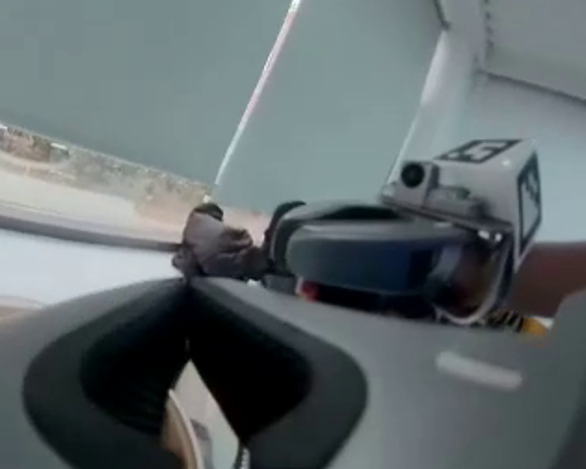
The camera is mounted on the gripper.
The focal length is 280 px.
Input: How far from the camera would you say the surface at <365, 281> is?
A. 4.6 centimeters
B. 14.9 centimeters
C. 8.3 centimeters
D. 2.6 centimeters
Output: B. 14.9 centimeters
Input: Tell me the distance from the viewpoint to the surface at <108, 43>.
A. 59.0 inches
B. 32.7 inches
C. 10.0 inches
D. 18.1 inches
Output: D. 18.1 inches
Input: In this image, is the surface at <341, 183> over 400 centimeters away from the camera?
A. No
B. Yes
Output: A. No
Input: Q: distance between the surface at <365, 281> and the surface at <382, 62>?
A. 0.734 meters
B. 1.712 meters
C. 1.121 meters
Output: B. 1.712 meters
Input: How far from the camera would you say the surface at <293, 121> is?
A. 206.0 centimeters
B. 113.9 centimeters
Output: B. 113.9 centimeters
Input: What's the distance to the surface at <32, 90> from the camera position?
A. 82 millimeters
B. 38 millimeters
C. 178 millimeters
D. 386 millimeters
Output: D. 386 millimeters
